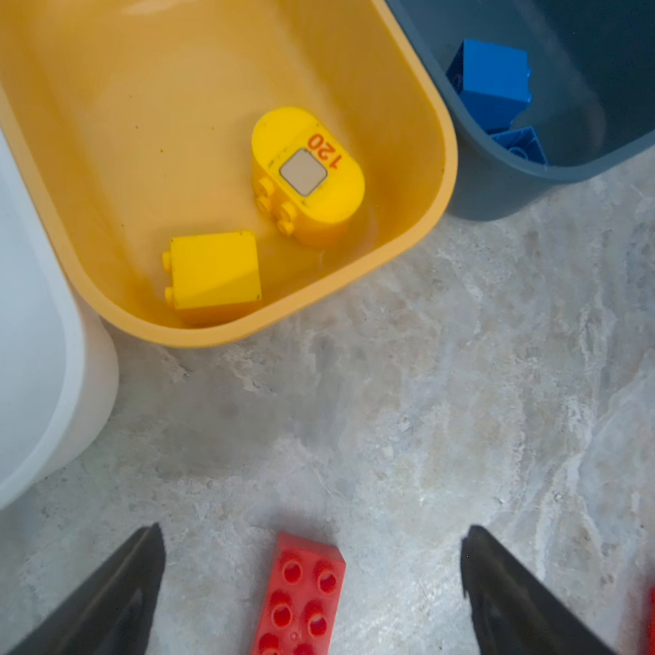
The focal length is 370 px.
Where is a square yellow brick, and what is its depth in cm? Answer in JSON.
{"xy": [216, 277], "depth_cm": 16.6}
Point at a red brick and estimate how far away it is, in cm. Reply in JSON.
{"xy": [297, 595], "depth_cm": 16.2}
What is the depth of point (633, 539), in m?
0.20
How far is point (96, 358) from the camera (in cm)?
13.2
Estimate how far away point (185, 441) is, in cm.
18.5
